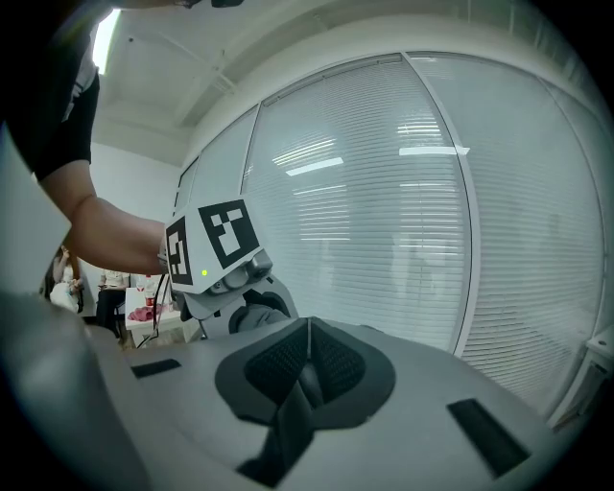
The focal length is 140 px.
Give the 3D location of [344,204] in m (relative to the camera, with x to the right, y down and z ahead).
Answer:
(0.146, -0.160, 0.551)

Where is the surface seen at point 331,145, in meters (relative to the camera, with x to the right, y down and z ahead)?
(0.109, -0.463, 0.590)

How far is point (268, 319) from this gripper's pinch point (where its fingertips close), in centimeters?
7.0

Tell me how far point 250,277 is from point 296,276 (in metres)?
0.500

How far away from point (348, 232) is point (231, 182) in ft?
2.927

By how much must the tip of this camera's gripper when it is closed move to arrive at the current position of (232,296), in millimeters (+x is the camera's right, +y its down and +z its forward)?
(-70, 0, 28)

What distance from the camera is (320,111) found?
628 millimetres

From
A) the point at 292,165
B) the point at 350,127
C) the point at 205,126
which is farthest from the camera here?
the point at 205,126

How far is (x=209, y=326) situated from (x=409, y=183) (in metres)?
0.634

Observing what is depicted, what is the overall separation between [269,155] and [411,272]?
92.3 cm

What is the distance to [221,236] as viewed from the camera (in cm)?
11.3

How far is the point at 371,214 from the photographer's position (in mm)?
502

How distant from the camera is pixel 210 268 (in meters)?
0.100

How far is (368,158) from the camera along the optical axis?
50.9 centimetres

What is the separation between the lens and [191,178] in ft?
4.908

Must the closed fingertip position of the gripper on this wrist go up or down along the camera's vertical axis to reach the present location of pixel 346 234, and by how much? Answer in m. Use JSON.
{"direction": "up", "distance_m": 0.094}

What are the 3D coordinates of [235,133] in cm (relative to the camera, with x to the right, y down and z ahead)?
(-63.3, -97.6, 100.7)

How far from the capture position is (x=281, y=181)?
0.711 m

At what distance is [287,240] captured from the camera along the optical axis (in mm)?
672

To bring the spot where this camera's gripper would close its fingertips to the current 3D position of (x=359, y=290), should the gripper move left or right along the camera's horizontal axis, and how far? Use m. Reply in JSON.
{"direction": "right", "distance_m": 0.197}

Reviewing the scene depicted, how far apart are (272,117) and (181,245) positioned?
3.773 feet

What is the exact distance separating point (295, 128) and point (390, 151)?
0.558m

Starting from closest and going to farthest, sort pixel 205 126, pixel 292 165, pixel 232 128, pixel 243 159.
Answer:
1. pixel 292 165
2. pixel 243 159
3. pixel 232 128
4. pixel 205 126

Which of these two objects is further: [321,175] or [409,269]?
[321,175]

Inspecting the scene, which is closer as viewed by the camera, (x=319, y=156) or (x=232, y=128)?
(x=319, y=156)

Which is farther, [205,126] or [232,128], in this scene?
[205,126]

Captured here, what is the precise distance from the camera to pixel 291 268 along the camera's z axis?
2.147 ft
